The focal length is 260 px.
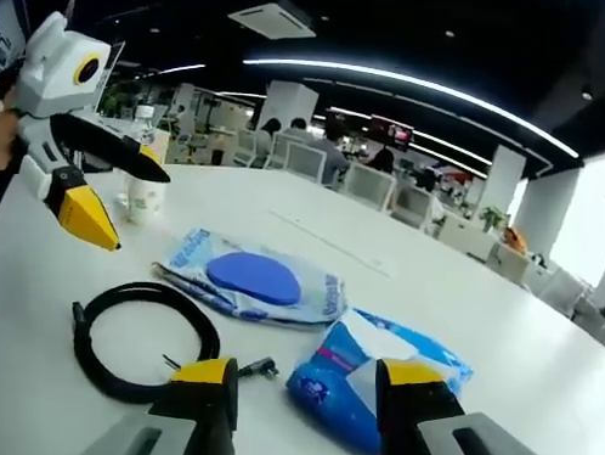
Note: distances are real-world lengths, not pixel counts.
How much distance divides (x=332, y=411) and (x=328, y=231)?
0.456 m

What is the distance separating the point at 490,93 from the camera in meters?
2.860

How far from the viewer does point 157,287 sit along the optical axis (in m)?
0.218

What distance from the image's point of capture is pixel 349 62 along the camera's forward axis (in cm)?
375.1

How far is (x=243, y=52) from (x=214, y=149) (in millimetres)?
2160

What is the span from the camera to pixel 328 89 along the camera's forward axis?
16.528ft

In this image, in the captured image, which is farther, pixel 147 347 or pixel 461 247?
pixel 461 247

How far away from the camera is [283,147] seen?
3.059m

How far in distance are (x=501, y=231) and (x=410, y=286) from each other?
3.529 metres

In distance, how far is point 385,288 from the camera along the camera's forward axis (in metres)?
0.394

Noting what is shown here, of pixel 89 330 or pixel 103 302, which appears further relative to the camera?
pixel 103 302

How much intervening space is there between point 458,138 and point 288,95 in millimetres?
3609

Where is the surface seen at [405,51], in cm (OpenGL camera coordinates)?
(155.1, 270.3, -299.4)

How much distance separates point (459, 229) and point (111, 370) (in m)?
3.384

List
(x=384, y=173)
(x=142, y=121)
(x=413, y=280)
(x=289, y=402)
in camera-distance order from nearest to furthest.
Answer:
(x=289, y=402) → (x=142, y=121) → (x=413, y=280) → (x=384, y=173)

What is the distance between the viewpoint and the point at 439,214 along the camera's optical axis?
9.289 ft

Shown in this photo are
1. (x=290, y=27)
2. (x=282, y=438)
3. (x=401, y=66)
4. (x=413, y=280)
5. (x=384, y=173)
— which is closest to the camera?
(x=282, y=438)

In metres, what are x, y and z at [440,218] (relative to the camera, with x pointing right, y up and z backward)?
(1.722, 0.141, -2.882)

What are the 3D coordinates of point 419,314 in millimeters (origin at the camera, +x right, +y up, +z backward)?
(181, -130, -347)

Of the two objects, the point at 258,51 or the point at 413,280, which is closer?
the point at 413,280

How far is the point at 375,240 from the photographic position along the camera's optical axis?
0.641 m

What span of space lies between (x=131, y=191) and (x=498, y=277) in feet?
3.678

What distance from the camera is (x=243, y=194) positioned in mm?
661
